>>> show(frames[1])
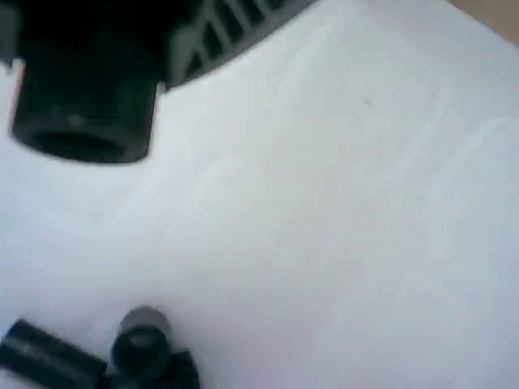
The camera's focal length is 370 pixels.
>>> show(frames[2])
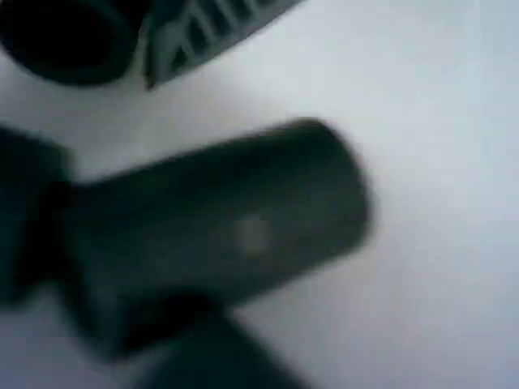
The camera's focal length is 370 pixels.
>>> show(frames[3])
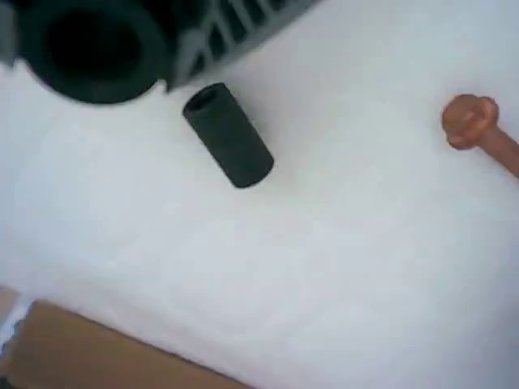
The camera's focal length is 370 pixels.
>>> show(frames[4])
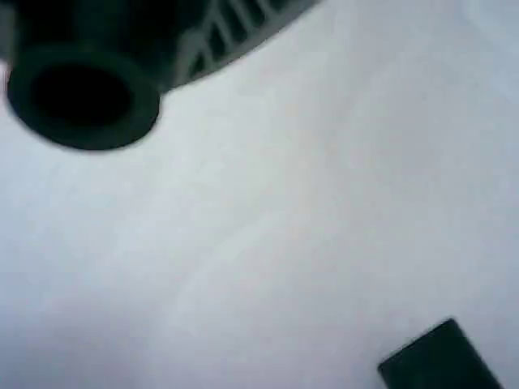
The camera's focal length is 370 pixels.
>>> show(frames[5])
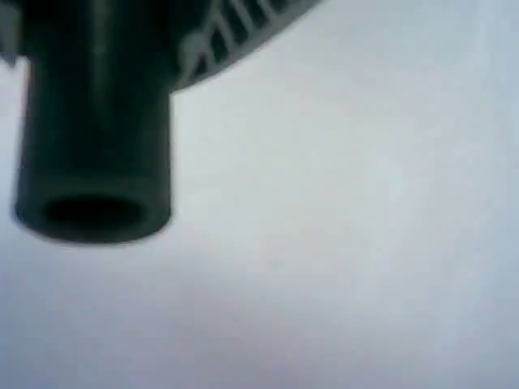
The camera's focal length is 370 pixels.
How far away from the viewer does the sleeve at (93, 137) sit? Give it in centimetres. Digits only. 6.0
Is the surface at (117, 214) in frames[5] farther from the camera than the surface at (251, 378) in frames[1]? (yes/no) No
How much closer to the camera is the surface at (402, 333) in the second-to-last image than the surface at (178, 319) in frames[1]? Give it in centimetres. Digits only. 4.5
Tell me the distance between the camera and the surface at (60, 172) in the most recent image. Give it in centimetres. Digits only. 6.0
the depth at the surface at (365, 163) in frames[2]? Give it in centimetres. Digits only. 12.6
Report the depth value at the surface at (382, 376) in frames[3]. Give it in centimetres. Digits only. 22.9
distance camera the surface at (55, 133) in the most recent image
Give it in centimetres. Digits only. 6.0
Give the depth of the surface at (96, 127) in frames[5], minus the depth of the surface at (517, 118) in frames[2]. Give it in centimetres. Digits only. -5.5
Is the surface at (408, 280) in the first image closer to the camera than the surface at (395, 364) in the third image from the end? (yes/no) No
